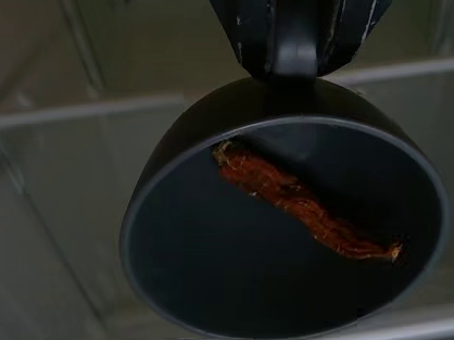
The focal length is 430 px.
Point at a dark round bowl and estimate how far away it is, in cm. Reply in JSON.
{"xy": [227, 266], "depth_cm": 16.7}
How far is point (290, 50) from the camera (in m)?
0.089
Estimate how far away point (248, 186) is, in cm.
15.8
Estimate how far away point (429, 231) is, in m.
0.128
